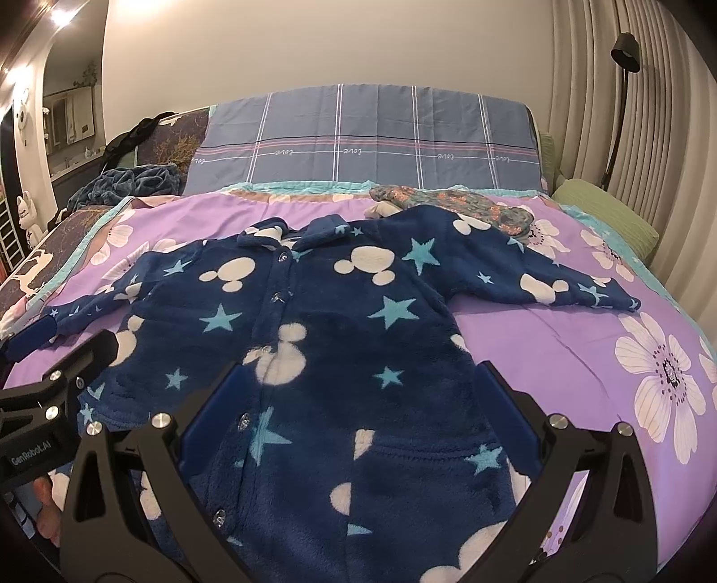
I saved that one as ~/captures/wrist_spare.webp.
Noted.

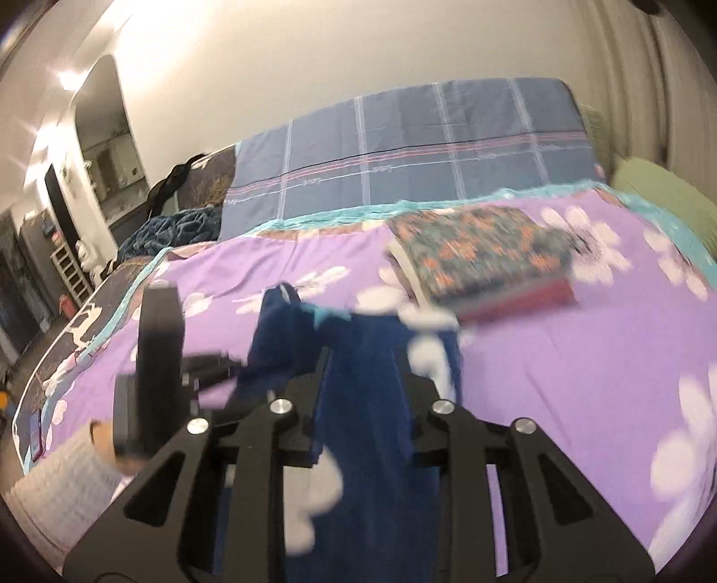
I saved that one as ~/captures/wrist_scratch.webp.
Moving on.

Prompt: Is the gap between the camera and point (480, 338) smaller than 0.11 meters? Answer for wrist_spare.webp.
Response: No.

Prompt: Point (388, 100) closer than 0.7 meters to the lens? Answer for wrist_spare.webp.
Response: No.

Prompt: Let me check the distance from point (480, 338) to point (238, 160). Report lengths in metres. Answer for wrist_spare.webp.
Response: About 0.986 meters.

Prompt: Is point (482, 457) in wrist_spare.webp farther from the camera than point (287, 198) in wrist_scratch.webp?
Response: No.

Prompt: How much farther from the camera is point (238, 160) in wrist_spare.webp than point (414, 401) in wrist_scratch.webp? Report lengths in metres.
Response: 0.795 meters.

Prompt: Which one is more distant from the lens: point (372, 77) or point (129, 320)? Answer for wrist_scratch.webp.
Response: Point (372, 77).

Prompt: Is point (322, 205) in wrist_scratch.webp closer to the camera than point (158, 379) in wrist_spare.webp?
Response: No.

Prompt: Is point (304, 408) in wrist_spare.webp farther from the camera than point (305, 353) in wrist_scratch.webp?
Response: No.

